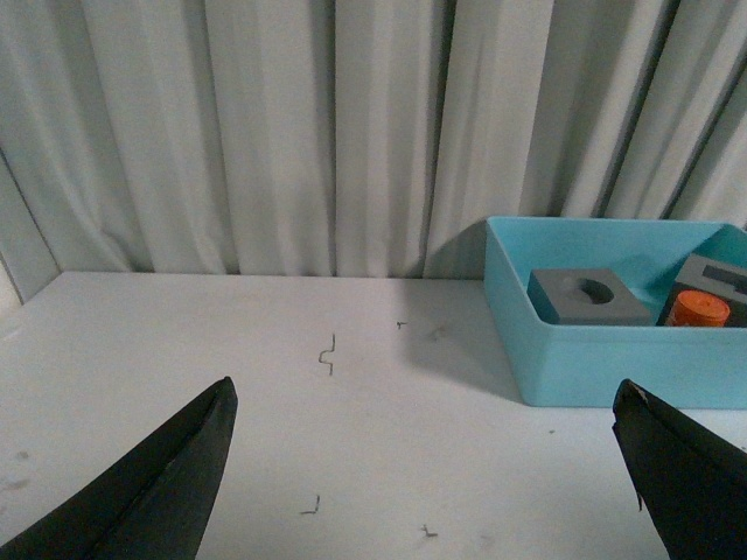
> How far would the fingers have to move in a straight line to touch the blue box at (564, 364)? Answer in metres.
0.352
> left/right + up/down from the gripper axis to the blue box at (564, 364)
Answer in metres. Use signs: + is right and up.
(0.161, -0.196)
